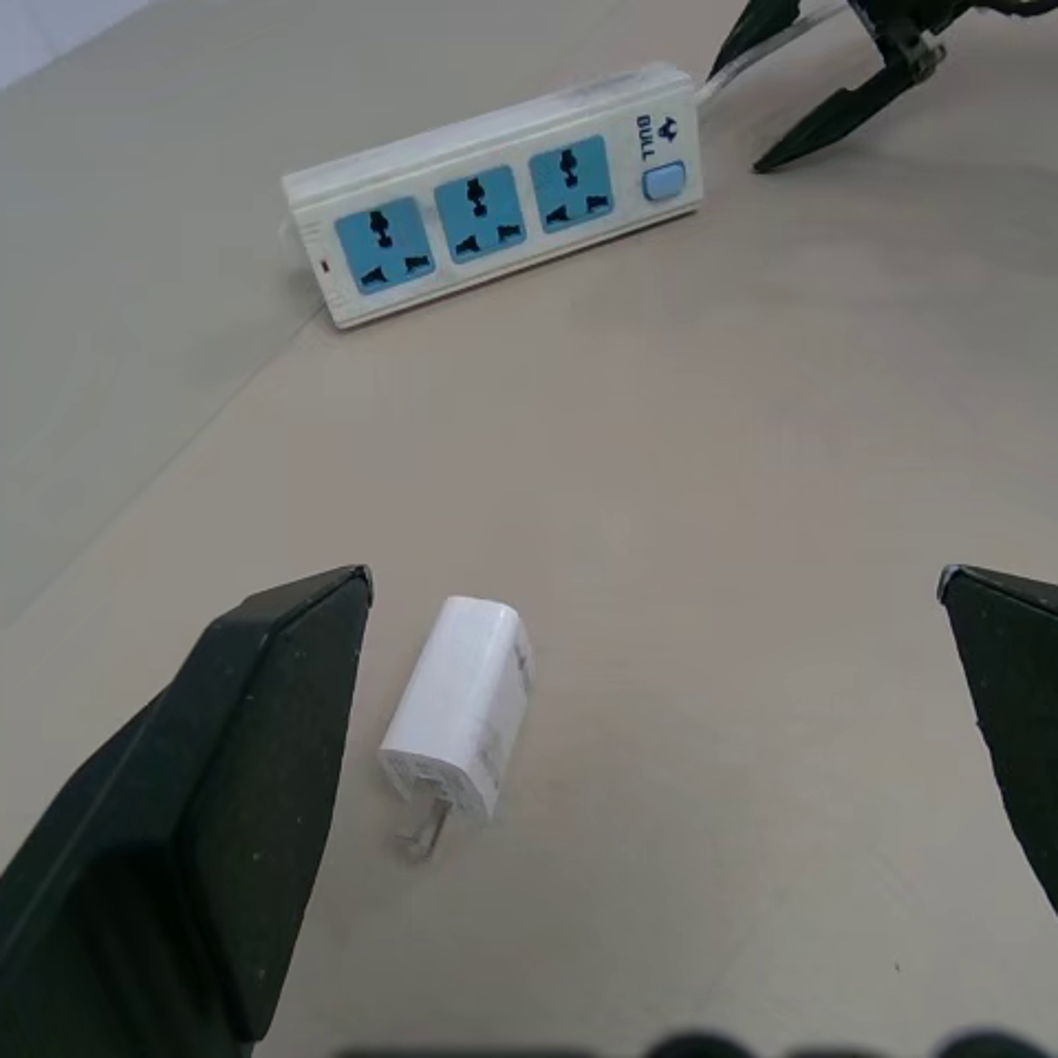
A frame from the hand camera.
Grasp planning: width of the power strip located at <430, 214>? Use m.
0.058 metres
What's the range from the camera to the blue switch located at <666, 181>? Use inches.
14.3 inches
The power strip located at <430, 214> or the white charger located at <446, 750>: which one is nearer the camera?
The white charger
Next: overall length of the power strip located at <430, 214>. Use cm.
16.4 centimetres
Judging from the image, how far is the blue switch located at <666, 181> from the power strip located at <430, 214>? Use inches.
4.0 inches
